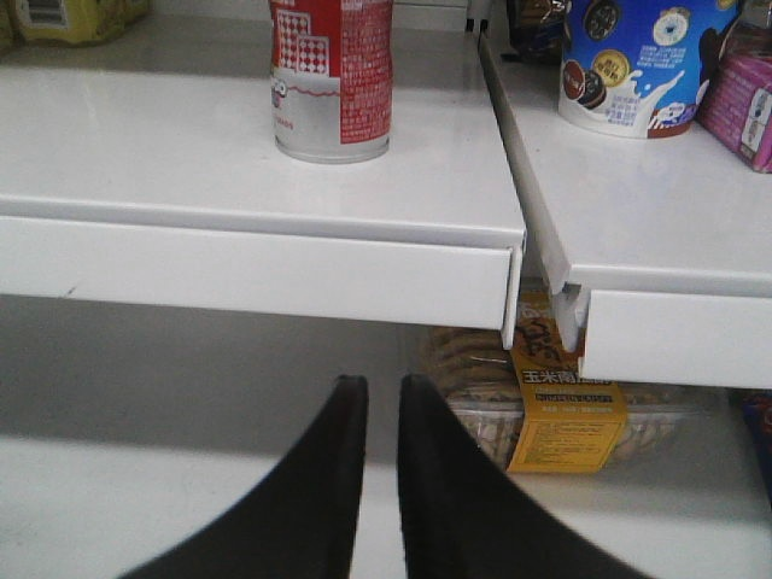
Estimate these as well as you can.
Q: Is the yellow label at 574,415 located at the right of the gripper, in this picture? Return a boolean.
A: True
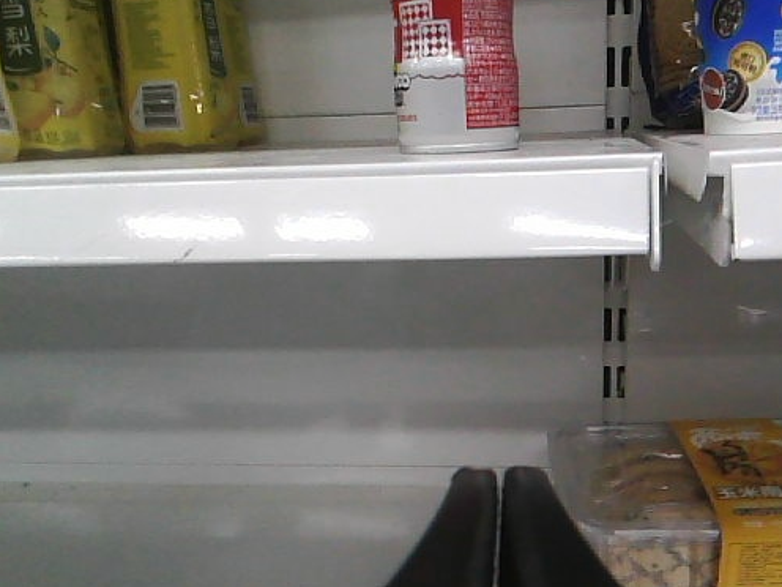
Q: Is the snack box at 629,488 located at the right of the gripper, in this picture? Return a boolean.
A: True
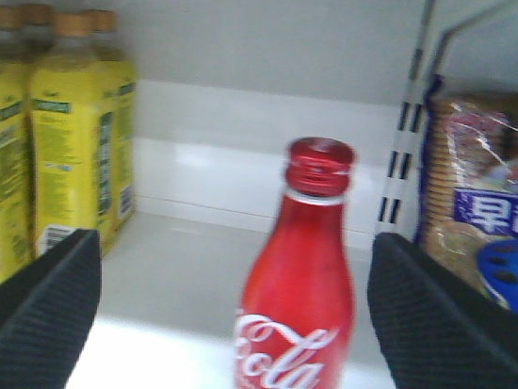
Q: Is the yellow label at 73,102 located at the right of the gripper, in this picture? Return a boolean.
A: False
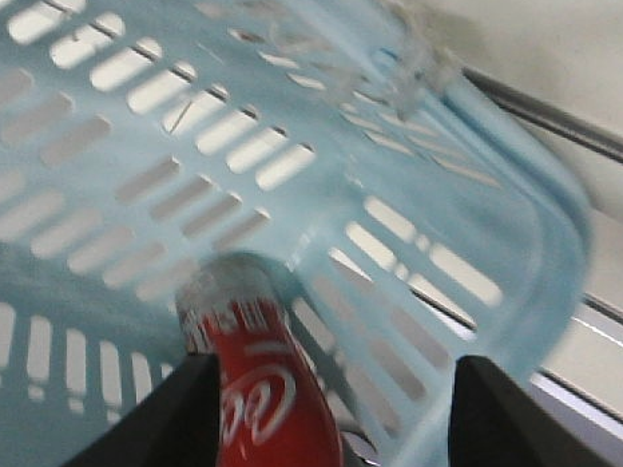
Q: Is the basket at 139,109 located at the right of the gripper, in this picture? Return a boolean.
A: False
